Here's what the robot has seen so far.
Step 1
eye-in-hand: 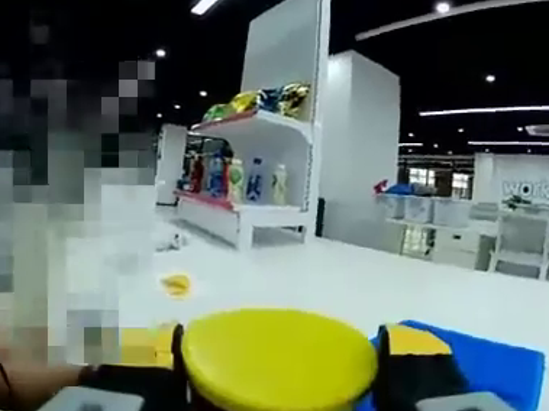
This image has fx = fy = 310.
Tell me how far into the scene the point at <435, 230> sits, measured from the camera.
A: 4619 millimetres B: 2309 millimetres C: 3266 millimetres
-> B: 2309 millimetres
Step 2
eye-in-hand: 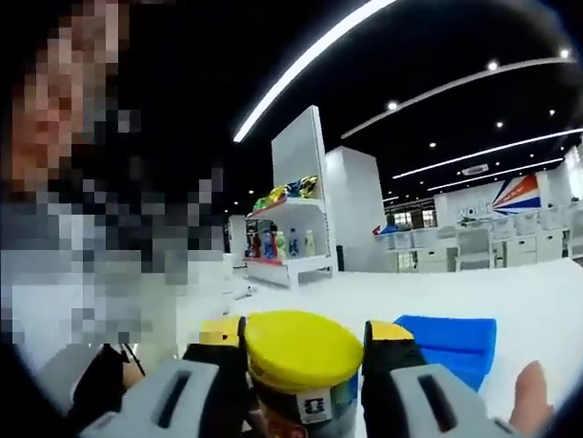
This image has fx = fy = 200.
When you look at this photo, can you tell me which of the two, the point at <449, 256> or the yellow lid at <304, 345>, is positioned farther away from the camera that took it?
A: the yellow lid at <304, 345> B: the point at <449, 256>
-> B: the point at <449, 256>
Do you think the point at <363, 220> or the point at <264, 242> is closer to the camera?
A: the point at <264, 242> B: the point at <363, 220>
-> A: the point at <264, 242>
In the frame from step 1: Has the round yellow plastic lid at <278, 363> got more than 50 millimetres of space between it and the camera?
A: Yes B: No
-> A: Yes
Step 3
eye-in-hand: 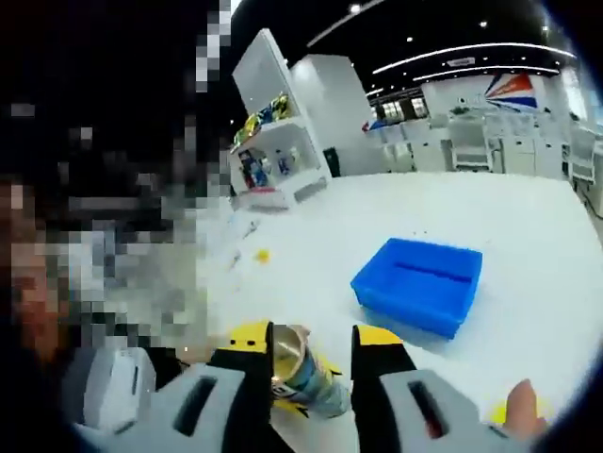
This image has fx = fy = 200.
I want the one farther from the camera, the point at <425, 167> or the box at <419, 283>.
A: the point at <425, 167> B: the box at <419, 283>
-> A: the point at <425, 167>
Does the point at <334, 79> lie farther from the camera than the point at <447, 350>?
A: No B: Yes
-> B: Yes
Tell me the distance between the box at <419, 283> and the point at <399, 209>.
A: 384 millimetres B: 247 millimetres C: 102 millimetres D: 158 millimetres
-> A: 384 millimetres
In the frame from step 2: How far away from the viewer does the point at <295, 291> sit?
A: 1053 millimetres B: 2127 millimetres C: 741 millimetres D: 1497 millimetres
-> A: 1053 millimetres
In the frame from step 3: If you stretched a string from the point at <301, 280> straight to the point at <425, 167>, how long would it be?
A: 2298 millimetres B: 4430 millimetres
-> A: 2298 millimetres
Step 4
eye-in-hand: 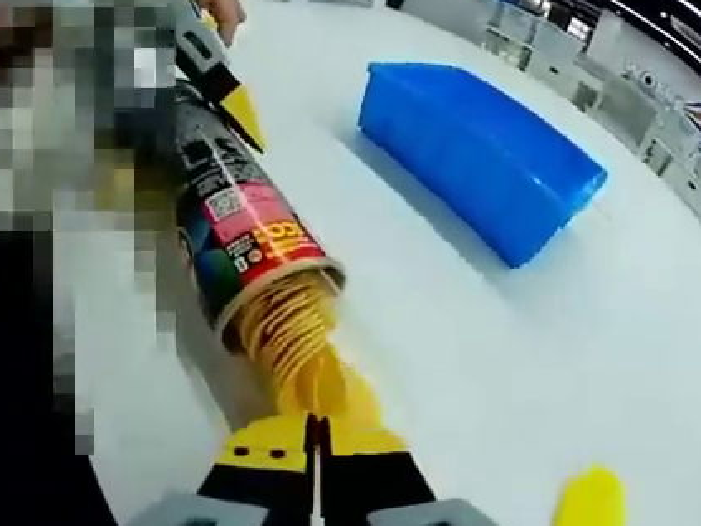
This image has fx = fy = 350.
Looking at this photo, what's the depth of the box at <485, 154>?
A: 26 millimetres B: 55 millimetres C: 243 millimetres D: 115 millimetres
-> C: 243 millimetres
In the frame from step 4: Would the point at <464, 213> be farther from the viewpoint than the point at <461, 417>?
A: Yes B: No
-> A: Yes
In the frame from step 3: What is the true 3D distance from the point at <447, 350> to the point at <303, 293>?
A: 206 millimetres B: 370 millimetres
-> B: 370 millimetres
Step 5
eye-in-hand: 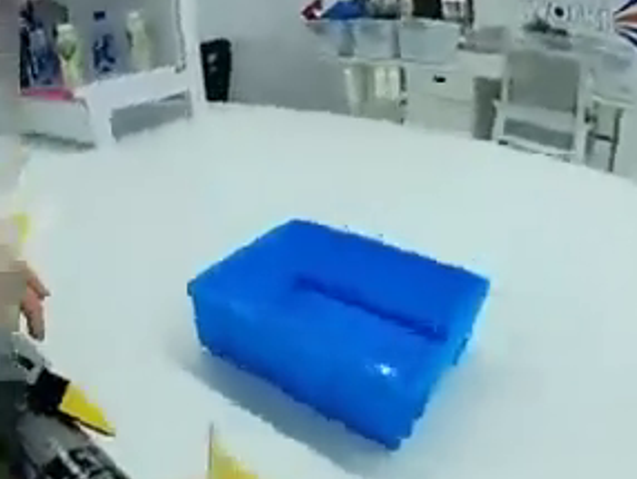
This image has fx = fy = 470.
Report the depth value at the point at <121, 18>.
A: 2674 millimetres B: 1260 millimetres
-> B: 1260 millimetres
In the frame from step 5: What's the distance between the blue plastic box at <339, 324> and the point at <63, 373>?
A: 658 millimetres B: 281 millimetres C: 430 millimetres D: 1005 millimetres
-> B: 281 millimetres
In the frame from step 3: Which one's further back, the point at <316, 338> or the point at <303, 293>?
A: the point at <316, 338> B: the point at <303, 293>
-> B: the point at <303, 293>
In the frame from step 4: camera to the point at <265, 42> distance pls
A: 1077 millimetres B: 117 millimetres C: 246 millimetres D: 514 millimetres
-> D: 514 millimetres
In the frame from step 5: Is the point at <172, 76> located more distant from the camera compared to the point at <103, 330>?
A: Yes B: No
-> A: Yes
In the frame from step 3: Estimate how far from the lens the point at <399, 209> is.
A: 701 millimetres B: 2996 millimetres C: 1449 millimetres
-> A: 701 millimetres
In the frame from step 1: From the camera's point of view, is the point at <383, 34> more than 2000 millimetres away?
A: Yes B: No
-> A: Yes
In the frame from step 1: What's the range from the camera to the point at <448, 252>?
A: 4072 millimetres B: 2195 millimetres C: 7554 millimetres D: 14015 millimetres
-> B: 2195 millimetres
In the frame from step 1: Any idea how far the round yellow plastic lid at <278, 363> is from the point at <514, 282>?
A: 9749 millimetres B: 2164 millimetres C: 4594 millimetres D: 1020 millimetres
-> D: 1020 millimetres
